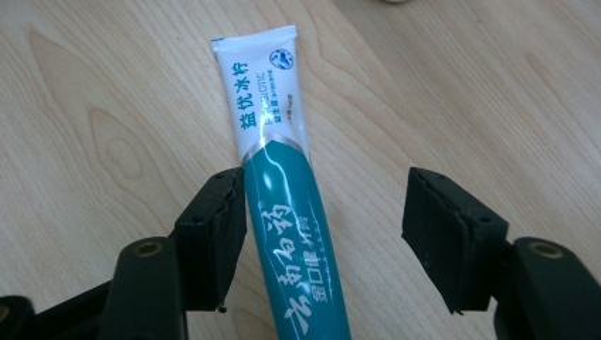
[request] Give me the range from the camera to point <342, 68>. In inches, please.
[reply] Around 6.9 in.
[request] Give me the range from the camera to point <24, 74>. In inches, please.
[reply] Around 6.3 in.
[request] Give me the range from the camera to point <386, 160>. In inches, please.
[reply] Around 6.6 in.
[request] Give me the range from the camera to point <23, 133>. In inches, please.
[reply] Around 6.1 in.
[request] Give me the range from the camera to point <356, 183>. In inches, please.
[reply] Around 6.5 in.
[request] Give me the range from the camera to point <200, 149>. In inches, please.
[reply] Around 6.3 in.
